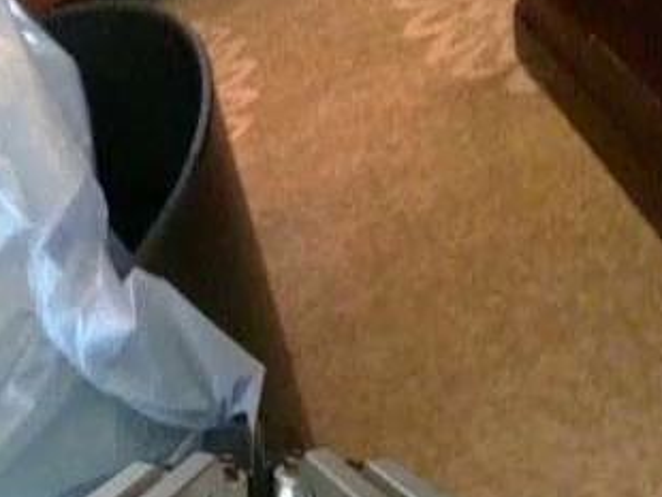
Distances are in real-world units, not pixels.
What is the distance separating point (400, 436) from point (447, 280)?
0.107 m

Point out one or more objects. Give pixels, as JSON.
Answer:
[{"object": "trash bin", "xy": [156, 120]}]

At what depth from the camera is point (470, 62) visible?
0.671 meters

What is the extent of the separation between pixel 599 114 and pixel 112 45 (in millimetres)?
377

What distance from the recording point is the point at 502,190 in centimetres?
56.5

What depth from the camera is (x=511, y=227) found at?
54.2 cm

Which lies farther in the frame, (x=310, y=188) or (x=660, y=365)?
(x=310, y=188)

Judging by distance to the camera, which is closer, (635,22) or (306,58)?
(635,22)

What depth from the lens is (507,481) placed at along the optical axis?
419 mm

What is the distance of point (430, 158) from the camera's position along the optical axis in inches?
23.86

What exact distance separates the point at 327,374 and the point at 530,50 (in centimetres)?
28.7

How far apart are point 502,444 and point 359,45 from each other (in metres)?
0.394

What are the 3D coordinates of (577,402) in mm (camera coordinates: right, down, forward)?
(141, 67, 442)

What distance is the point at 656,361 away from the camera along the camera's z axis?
0.451 metres

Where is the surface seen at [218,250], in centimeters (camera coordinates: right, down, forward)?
(-4.0, 0.1, 24.1)

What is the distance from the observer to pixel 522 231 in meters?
0.535

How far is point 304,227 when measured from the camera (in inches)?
23.50
